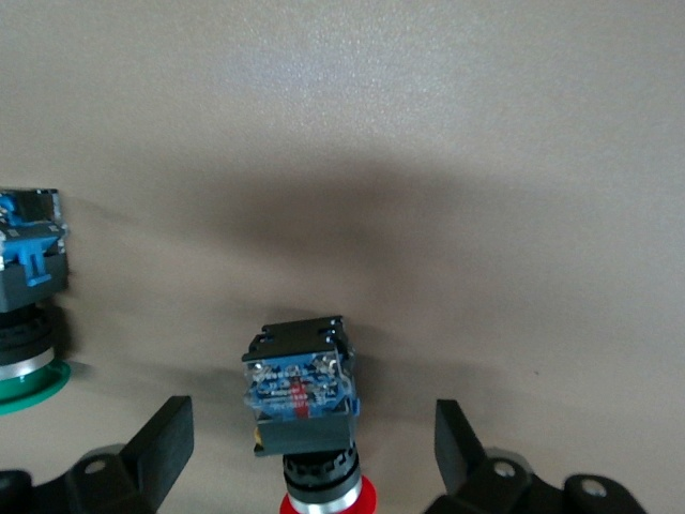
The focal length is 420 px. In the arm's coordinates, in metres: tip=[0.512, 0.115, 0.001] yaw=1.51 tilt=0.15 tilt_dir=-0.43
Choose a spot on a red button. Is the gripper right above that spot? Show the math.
Red button: at (305, 402)
Where the gripper would land: (317, 409)
Offset right in the picture ≈ -0.001 m
Offset up in the picture ≈ 0.018 m
Picture right, in the arm's axes = (cos(yaw), sin(yaw)) = (cos(1.51), sin(1.51)) = (0.061, 0.998)
Picture up, in the arm's axes = (-sin(yaw), cos(yaw)) = (-0.998, 0.061)
Move = offset right × picture right + offset up × picture up = -0.001 × (0.061, 0.998) + 0.018 × (-0.998, 0.061) = (-0.018, 0.000) m
New position = tip + move = (0.512, 0.115) + (-0.018, 0.000) = (0.494, 0.115) m
Distance to move = √((-0.018)² + 0.000²) = 0.018 m
Lined up (within 0.02 m)? 0.018 < 0.02, so yes
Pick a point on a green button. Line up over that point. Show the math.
Green button: at (24, 321)
Where the gripper would land: (317, 409)
Offset right in the picture ≈ -0.104 m
Offset up in the picture ≈ 0.042 m
Picture right, in the arm's axes = (cos(yaw), sin(yaw)) = (cos(1.51), sin(1.51)) = (0.061, 0.998)
Picture up, in the arm's axes = (-sin(yaw), cos(yaw)) = (-0.998, 0.061)
Move = offset right × picture right + offset up × picture up = -0.104 × (0.061, 0.998) + 0.042 × (-0.998, 0.061) = (-0.048, -0.101) m
New position = tip + move = (0.512, 0.115) + (-0.048, -0.101) = (0.464, 0.014) m
Distance to move = √((-0.048)² + (-0.101)²) = 0.112 m
Already lined up (within 0.02 m)? 0.112 ≥ 0.02, so no
